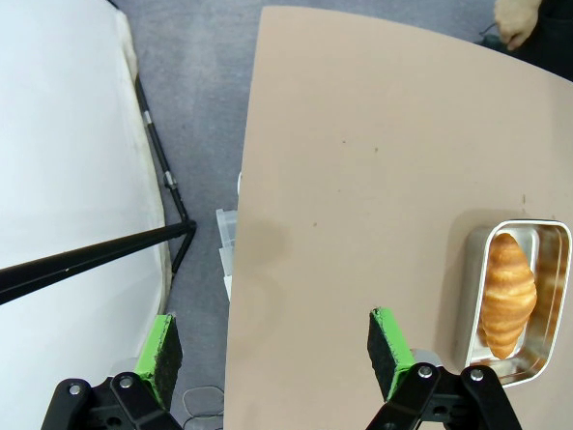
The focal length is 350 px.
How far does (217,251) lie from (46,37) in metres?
0.880

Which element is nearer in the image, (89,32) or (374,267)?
(374,267)

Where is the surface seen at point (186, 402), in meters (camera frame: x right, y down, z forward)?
(-0.410, 0.752, 1.236)

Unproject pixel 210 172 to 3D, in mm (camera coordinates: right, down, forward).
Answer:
(-263, -147, 1183)

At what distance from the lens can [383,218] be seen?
1.107 feet

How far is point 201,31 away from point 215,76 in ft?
0.651

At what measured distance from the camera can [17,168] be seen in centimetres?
56.4

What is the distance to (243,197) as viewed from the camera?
13.13 inches

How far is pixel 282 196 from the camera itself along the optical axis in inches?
13.16

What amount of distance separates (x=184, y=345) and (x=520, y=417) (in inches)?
45.23

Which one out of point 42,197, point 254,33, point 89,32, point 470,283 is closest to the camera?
point 470,283

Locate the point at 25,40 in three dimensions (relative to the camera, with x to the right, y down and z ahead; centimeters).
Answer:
(-61.5, -41.6, 58.5)

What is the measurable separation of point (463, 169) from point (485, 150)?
3.7cm

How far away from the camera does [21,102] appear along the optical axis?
22.94 inches

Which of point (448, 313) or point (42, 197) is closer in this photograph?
point (448, 313)

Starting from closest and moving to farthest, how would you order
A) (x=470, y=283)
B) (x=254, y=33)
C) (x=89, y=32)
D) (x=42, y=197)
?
(x=470, y=283), (x=42, y=197), (x=89, y=32), (x=254, y=33)

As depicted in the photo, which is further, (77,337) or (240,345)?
(77,337)

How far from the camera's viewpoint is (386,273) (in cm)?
34.1

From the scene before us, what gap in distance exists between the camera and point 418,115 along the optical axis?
1.087 feet

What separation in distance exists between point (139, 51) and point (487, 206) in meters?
1.273

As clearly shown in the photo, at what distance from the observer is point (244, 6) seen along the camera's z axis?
1141 mm

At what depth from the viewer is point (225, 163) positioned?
3.876 feet

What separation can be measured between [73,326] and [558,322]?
0.868 meters
